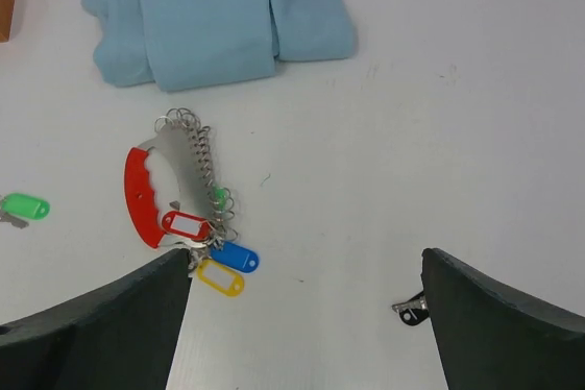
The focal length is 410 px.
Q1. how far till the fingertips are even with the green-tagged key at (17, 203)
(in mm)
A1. Estimated 183 millimeters.

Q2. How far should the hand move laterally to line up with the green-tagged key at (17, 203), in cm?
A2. For the green-tagged key at (17, 203): 29.6 centimeters left.

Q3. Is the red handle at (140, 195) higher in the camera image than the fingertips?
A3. Yep.

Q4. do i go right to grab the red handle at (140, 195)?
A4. nope

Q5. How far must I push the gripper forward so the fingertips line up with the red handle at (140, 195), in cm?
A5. I'd say 19.4 centimeters.

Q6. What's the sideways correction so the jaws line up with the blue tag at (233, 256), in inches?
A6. Best guess: 2.8 inches left.

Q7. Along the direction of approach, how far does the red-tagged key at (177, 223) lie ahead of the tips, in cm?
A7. That'd be 16.2 centimeters.

